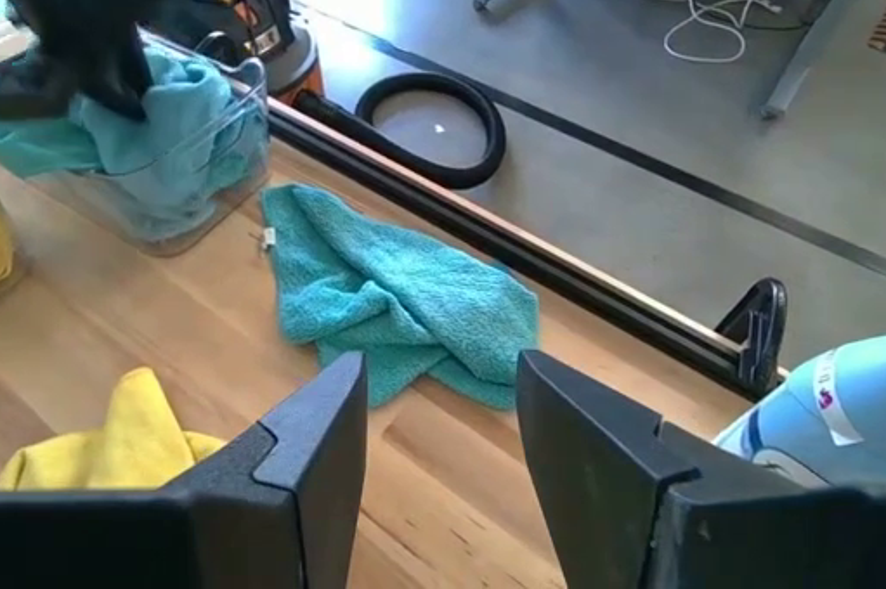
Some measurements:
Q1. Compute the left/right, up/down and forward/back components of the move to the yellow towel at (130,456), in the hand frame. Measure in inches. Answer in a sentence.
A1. The yellow towel at (130,456) is 7.0 inches to the left, 6.8 inches down and 7.5 inches forward.

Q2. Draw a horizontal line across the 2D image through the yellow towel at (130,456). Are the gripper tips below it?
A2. No.

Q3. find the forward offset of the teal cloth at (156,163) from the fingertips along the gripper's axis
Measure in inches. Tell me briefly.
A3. 12.6 inches from the fingertips.

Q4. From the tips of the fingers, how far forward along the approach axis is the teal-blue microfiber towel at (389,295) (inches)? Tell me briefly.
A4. 11.2 inches forward.

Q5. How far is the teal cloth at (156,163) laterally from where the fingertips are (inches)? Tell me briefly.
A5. Best guess: 7.4 inches to the left.

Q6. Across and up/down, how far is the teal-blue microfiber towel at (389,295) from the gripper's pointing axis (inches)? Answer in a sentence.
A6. The sideways and vertical offset from the gripper's axis to the teal-blue microfiber towel at (389,295) is 0.7 inches to the left and 4.0 inches down.

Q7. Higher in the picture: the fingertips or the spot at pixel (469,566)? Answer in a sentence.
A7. In the picture, the fingertips appear higher than the spot at pixel (469,566).

